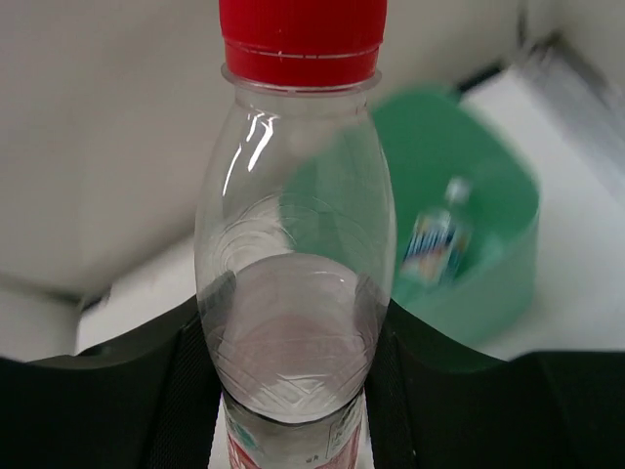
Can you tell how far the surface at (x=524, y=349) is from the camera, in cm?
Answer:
45.5
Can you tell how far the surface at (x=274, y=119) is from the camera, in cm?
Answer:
7.7
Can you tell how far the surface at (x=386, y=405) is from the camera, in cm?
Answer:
8.0
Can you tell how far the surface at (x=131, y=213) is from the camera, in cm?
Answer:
83.7
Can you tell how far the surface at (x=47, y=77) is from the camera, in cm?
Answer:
55.3
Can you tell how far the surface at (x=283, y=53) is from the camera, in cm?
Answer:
7.0
